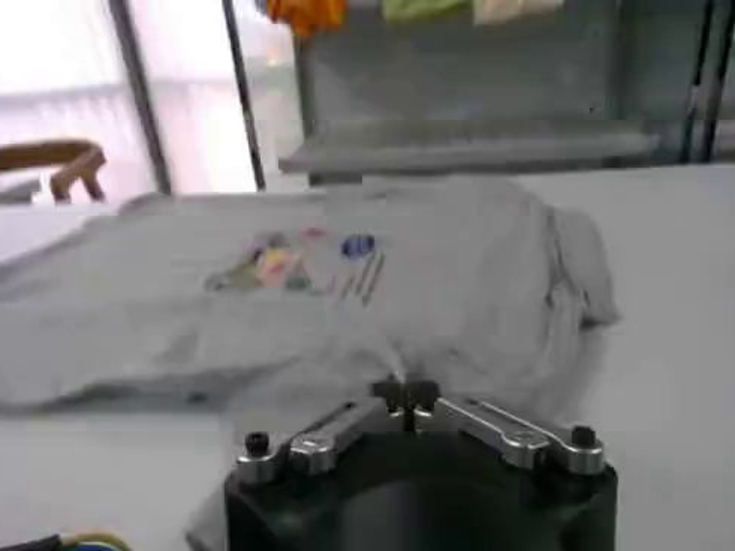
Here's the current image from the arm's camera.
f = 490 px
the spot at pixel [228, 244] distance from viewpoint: 48.4 cm.
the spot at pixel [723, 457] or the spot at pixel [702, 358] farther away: The spot at pixel [702, 358].
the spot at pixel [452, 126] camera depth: 138.8 cm.
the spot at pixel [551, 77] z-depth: 140.1 cm.
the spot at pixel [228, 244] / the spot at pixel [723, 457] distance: 41.9 cm.
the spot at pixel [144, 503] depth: 22.4 cm.
